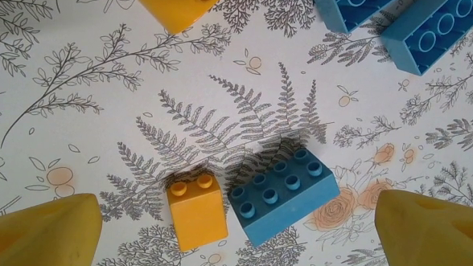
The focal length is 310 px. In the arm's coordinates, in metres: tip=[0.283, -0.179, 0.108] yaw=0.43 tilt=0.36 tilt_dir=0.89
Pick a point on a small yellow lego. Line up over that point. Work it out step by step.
Small yellow lego: at (195, 211)
Where the gripper would land: (182, 106)
Error right in the picture ≈ 0.001 m
Error up in the picture ≈ -0.062 m
Picture right, in the arm's axes = (cos(yaw), sin(yaw)) = (cos(0.43), sin(0.43)) = (0.909, 0.417)
Picture up, in the arm's axes = (-sin(yaw), cos(yaw)) = (-0.417, 0.909)
Move = error right * picture right + error up * picture up = 0.001 * (0.909, 0.417) + (-0.062) * (-0.417, 0.909) = (0.027, -0.056) m
Goal = tip + move = (0.283, -0.179) + (0.027, -0.056) = (0.310, -0.235) m
Length of the move = sqrt(0.027^2 + (-0.056)^2) = 0.062 m
Lined up already (within 0.02 m)? 0.062 >= 0.02, so no
